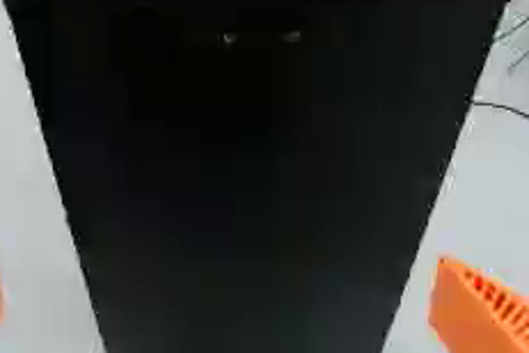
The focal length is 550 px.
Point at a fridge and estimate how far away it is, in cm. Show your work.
Position in the image: (257, 168)
Edge pixels: (39, 126), (463, 120)
Span in pixels = √((463 − 39)² + (126 − 120)²) = 424 px
Actual span ≈ 45.7 cm
Distance from the camera = focal length × actual span ÷ span in pixels = 550 × 45.7 ÷ 424 = 59.3 cm
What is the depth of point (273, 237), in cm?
70.7
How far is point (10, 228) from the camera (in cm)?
131.2
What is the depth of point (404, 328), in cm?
110.8
